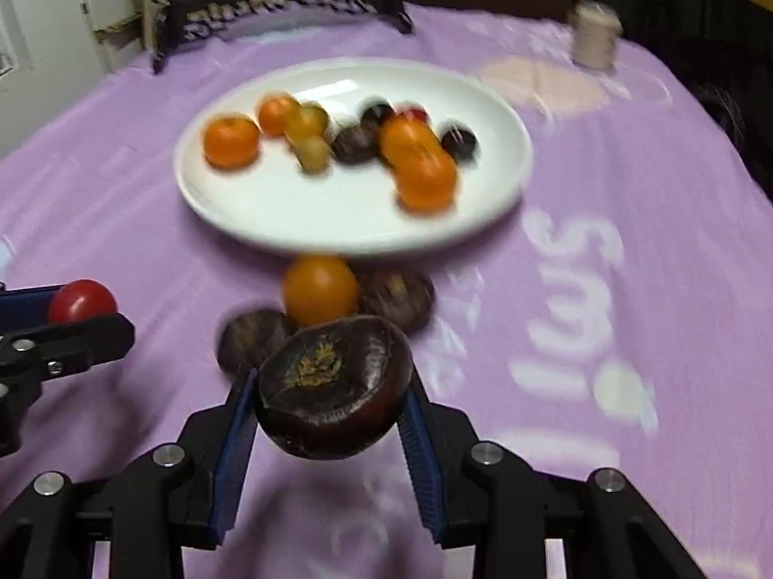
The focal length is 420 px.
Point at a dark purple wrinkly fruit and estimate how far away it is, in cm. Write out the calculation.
Position in the image: (334, 388)
Endpoints: (256, 411), (414, 369)
Apparent size = √((414 − 256)² + (411 − 369)²) = 163 px
Physical size ≈ 4.1 cm
Depth = focal length × physical size / apparent size = 420 × 4.1 / 163 = 10.6 cm
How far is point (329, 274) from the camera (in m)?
0.200
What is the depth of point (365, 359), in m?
0.100
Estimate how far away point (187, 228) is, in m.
0.279
